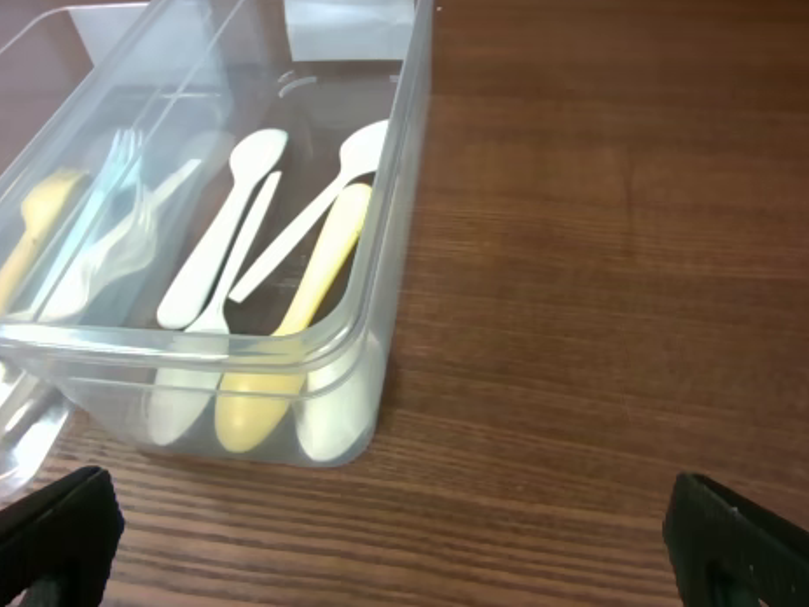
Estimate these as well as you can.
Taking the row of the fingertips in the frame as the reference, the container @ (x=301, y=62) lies above it.
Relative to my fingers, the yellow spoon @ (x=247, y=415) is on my left.
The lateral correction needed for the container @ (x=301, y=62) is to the left.
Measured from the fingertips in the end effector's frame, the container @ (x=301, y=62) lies 68 mm to the left, 51 mm up and 373 mm forward.
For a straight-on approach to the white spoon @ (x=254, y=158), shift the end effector 86 mm to the left and 1 mm up.
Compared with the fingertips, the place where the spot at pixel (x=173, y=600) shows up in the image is lower.
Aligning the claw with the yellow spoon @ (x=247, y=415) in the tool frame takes 49 mm to the left and 46 mm down.
